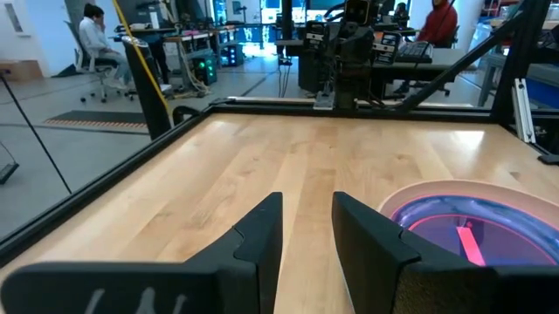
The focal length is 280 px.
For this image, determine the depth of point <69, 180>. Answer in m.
2.267 m
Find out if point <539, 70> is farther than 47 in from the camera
yes
